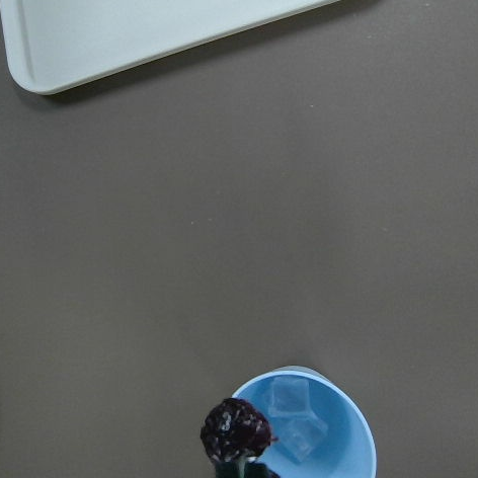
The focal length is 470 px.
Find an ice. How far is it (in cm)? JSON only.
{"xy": [302, 434], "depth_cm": 29.2}
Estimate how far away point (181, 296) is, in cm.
33.3
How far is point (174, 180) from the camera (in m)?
0.344
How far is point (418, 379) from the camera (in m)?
0.292
